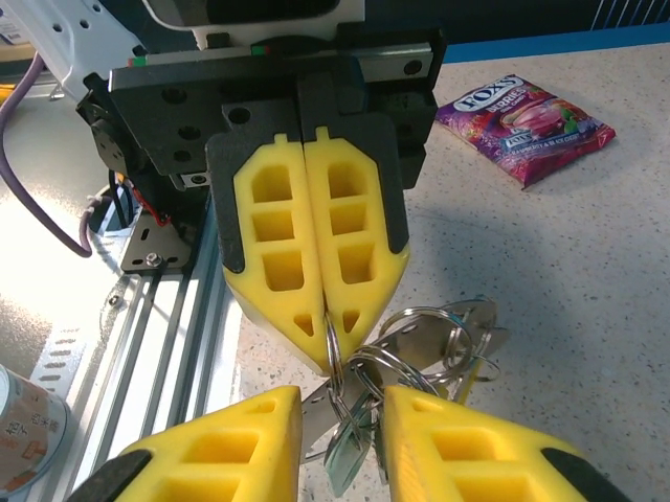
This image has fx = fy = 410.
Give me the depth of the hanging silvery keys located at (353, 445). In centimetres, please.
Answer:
About 11.9 cm.
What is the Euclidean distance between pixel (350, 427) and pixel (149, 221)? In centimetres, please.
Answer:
About 38.0 cm.
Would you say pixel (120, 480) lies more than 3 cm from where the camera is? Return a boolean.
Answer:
True
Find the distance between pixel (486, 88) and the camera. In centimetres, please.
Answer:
About 48.8 cm.
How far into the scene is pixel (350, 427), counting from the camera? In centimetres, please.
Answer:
About 11.6 cm.
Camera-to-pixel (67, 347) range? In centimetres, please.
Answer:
About 35.1 cm.
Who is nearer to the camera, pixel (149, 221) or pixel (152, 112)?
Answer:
Pixel (152, 112).
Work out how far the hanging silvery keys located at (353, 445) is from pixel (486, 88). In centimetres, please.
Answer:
About 48.1 cm.
